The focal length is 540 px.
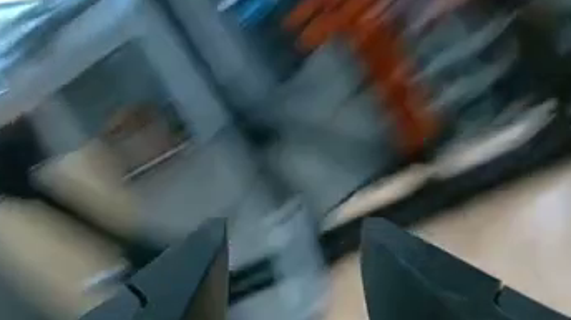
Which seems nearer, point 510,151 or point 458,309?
point 458,309

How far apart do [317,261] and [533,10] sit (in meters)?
0.41

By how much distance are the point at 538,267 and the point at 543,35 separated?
27.0 cm

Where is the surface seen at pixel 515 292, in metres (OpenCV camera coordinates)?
(0.031, 0.018, 0.075)

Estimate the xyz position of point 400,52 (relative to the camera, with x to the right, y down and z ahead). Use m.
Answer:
(0.525, -0.498, 2.520)

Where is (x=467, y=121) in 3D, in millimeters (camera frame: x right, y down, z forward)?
(773, -165, 2374)

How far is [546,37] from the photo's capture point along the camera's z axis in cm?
63.8

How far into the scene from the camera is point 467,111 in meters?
2.35

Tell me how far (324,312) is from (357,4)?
6.828ft

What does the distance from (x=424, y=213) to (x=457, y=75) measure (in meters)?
1.71

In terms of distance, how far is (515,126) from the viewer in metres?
0.81

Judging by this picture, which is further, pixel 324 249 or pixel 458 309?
pixel 324 249

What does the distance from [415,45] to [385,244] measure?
2.42 m

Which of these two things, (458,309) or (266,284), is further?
(266,284)

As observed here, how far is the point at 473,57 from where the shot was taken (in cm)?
225.6

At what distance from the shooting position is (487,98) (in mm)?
2304

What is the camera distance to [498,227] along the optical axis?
0.63 meters

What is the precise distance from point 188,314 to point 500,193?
69.1cm

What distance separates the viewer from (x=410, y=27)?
7.920 ft

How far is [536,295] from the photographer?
507 mm

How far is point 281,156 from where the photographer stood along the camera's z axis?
2.428 feet
